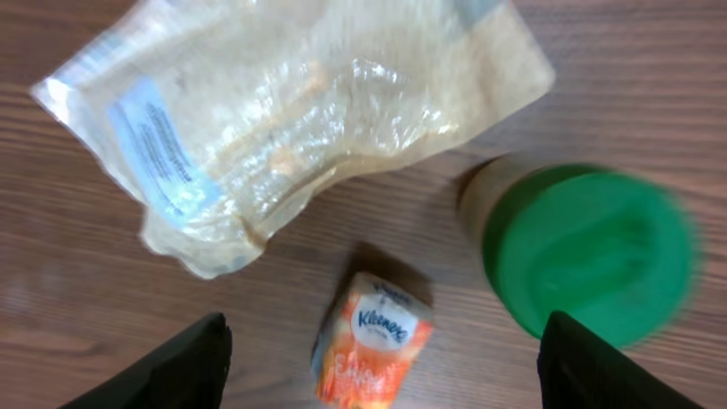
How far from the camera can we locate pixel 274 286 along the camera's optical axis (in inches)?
9.03

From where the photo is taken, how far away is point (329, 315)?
225 mm

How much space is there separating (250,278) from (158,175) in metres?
0.082

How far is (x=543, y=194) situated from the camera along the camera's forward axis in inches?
4.82

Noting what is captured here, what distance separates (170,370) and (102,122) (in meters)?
0.185

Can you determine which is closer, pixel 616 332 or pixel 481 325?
pixel 616 332

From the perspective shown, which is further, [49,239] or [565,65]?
[49,239]

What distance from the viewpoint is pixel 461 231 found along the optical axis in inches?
8.33

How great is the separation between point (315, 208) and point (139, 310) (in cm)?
14.0

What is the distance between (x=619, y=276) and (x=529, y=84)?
0.084 metres

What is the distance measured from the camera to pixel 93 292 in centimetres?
24.2

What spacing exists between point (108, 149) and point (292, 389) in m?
0.186

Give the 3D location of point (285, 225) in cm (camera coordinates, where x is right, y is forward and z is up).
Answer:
(-4.7, 22.1, -1.2)

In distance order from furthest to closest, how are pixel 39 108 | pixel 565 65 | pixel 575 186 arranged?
1. pixel 39 108
2. pixel 565 65
3. pixel 575 186

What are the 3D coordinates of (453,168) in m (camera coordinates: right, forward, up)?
(0.050, 0.206, 0.020)

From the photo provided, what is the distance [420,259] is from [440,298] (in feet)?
0.088

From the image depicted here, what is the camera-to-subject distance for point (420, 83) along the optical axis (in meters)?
0.171

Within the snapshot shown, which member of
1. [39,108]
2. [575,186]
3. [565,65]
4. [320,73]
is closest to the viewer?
[575,186]

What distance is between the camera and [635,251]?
123 millimetres

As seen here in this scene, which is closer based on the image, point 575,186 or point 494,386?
point 575,186

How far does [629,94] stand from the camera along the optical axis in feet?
0.623

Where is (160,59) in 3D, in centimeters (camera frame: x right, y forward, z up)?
(-10.5, 18.9, 7.5)

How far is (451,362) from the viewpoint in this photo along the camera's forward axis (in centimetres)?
22.9
